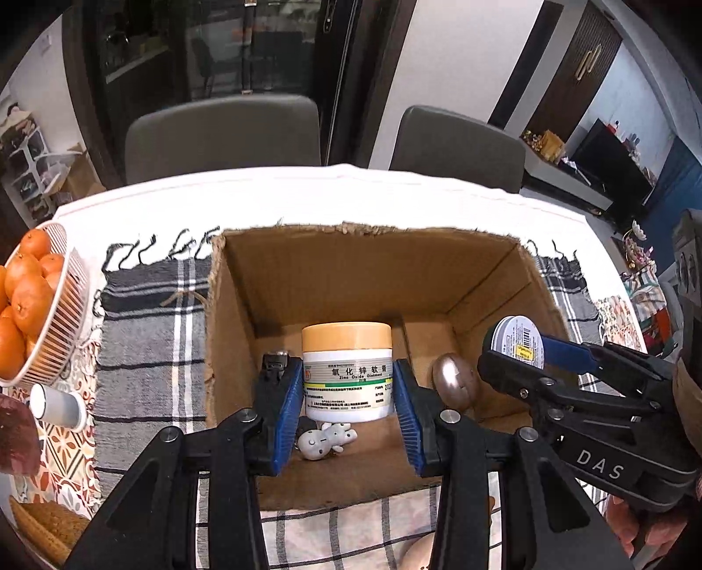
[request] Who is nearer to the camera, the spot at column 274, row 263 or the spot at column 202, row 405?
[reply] spot at column 274, row 263
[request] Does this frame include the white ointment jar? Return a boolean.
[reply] True
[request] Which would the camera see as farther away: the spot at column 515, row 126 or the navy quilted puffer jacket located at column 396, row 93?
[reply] No navy quilted puffer jacket in view.
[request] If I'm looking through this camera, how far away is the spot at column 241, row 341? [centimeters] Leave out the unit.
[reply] 18
